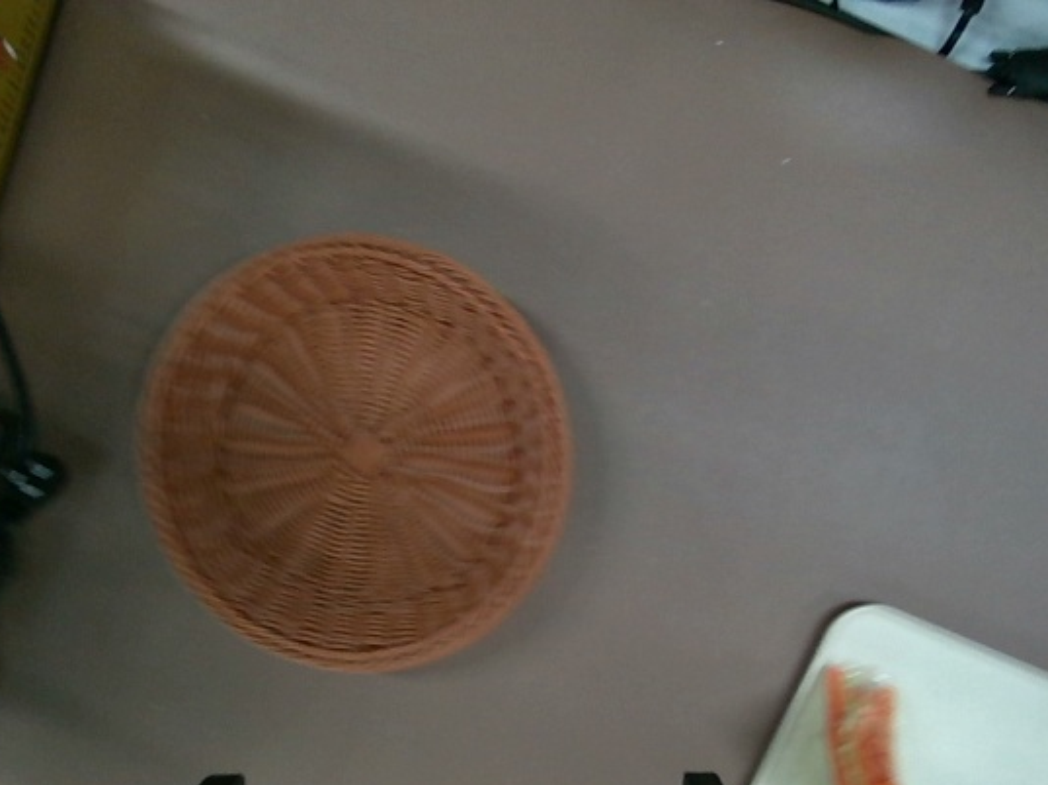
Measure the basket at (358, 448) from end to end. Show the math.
True size ~ 29.1 cm
Opposite edges: (356, 237), (356, 670)
Size in pixels = 670 - 237 = 433 px
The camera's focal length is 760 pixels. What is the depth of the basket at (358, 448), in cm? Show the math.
Depth = focal length * true size / size in pixels = 760 * 29.1 / 433 = 51.1 cm
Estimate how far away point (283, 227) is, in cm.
54.0
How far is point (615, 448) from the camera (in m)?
0.553
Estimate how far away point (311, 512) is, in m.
0.548
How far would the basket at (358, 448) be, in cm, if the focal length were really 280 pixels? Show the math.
Depth = focal length * true size / size in pixels = 280 * 29.1 / 433 = 18.8 cm
